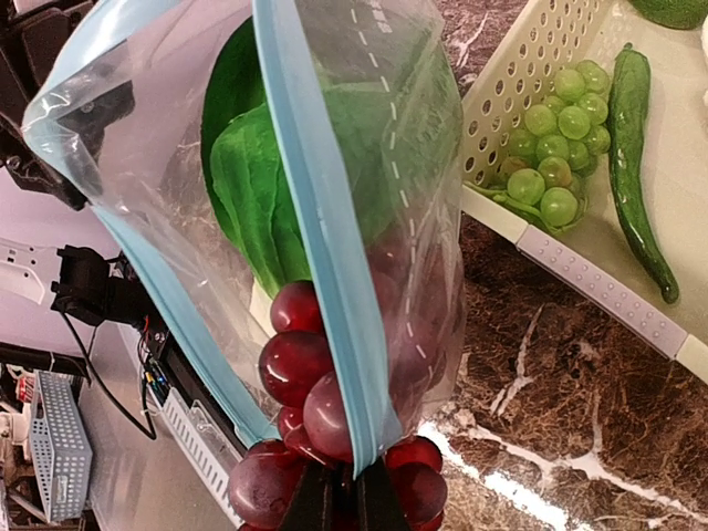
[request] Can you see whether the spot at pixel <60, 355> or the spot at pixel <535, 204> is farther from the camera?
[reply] spot at pixel <60, 355>
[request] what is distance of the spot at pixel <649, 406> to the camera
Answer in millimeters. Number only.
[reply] 150
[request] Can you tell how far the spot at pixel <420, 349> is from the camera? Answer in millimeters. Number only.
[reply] 89
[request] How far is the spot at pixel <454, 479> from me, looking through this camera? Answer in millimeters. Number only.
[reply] 206
